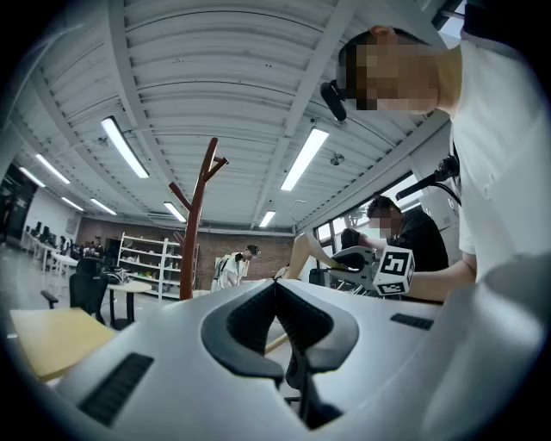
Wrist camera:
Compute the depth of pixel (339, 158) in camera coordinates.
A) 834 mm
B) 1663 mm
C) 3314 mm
B
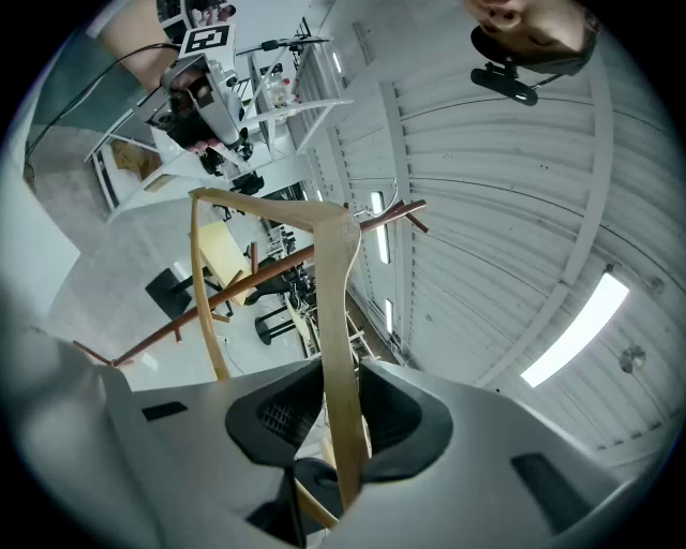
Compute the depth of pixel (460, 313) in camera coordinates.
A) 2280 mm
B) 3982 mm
A
